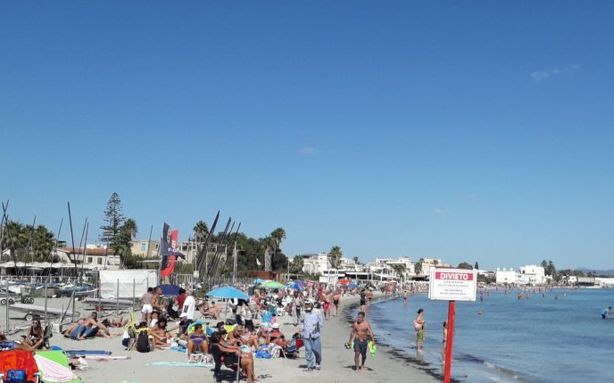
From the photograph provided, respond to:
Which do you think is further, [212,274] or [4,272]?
[4,272]

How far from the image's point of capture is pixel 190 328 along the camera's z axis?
18269 mm

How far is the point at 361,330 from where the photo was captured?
50.7 feet

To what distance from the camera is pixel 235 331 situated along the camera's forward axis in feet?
54.7

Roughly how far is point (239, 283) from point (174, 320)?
43730mm

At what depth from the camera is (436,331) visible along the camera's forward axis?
1441 inches

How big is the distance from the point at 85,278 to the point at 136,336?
51.3 m

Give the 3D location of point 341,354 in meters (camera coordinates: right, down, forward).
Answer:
(1.10, 5.21, 20.24)

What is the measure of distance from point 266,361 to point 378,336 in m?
15.3

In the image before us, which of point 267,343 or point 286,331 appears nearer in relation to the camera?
point 267,343

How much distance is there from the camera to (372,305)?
73.3 metres

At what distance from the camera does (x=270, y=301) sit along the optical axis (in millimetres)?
42472

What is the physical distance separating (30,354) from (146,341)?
5.89 m

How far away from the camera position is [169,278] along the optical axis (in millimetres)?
42505

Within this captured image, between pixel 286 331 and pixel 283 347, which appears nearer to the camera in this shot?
pixel 283 347

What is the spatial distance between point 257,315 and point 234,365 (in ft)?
63.6

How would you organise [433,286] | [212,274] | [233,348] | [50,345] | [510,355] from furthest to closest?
[212,274]
[510,355]
[50,345]
[233,348]
[433,286]

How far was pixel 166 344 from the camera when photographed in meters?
17.8

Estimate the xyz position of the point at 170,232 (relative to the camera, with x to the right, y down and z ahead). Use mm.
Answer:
(-7613, 2300, 35518)

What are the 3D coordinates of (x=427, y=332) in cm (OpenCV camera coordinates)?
(675, 793, 3566)

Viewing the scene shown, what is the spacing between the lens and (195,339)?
16.0m

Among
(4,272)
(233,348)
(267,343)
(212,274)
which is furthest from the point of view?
(4,272)

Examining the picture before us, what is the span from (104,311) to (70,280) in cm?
2950
